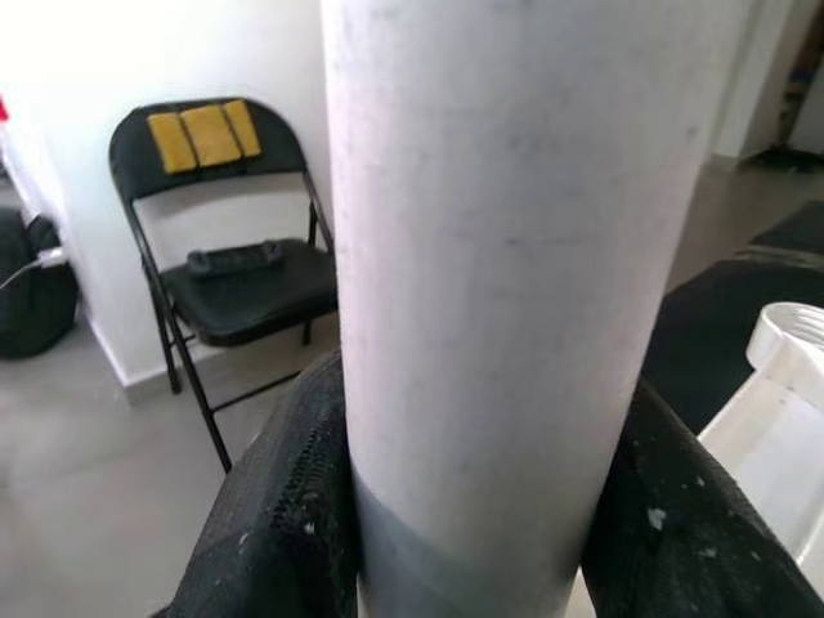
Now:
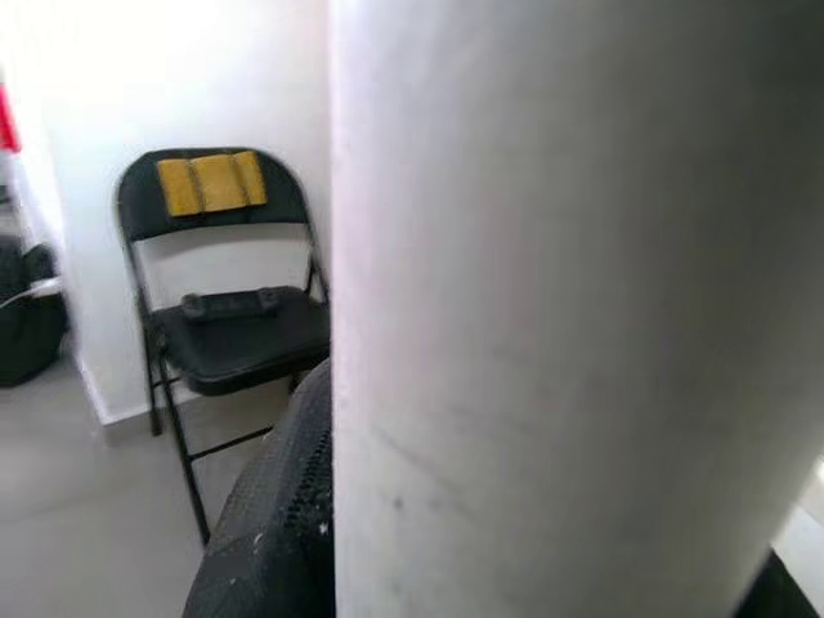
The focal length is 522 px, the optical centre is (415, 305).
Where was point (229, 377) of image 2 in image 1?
[241, 329]
